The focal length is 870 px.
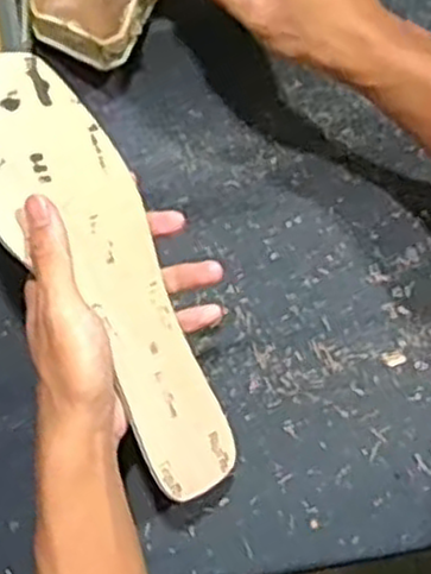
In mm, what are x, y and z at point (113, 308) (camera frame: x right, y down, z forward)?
(-53, 11, 454)

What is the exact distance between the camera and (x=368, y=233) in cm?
57.6

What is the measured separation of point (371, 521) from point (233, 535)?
0.271 feet

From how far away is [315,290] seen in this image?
22.07 inches

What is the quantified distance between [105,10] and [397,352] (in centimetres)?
29.0

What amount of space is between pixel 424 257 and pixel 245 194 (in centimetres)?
12.3

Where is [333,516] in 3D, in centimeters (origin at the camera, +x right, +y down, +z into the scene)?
(7.0, 13.7, 51.9)

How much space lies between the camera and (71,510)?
1.354 feet

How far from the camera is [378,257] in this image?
1.874 ft

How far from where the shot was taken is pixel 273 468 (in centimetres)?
52.6

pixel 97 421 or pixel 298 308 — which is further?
pixel 298 308

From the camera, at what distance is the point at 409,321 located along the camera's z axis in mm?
562

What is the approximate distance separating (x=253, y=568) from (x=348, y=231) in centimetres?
22.2

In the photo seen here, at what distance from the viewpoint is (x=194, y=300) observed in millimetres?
552

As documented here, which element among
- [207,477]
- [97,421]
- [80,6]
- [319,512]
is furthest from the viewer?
[80,6]

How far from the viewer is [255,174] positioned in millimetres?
605

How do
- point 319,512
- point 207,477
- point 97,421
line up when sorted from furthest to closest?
point 319,512, point 207,477, point 97,421

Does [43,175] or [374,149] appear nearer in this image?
[43,175]

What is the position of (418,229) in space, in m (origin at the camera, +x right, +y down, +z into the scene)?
(0.130, -0.036, 0.580)

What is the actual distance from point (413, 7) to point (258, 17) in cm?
19.2

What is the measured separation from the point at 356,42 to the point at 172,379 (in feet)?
0.679

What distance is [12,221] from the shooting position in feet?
1.401

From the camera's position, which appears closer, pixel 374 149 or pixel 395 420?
pixel 395 420
